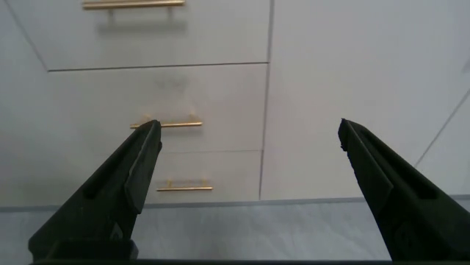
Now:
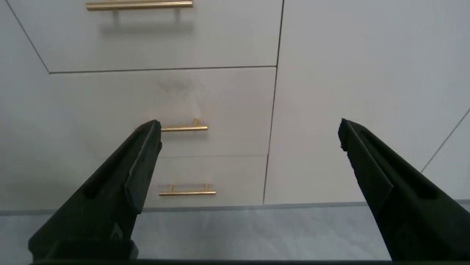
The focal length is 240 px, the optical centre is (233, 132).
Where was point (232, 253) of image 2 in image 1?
[229, 249]
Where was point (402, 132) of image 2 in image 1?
[395, 127]
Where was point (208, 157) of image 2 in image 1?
[205, 153]
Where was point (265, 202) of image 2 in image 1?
[261, 198]
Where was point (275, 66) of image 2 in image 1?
[267, 63]
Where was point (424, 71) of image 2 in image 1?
[413, 67]
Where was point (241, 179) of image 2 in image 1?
[238, 176]
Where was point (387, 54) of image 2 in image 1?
[376, 50]
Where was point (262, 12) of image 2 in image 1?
[252, 10]
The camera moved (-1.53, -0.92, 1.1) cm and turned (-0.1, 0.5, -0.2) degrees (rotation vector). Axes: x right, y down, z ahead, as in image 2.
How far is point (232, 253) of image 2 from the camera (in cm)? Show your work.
Same point in image 1: (229, 249)
Lens distortion: small
Corrected for the turn = (229, 249) rotated by (0.1, -0.5, 0.2) degrees = (227, 248)
Shift in x = 227 − 232 = -5 px, too small to triangulate
Depth by eye ≈ 70.9 cm
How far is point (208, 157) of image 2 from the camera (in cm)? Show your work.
Same point in image 1: (205, 153)
Lens distortion: small
Corrected for the turn = (205, 153) rotated by (0.1, -0.5, 0.2) degrees = (203, 152)
Shift in x = 203 − 208 = -5 px, too small to triangulate
Depth by eye ≈ 56.3 cm
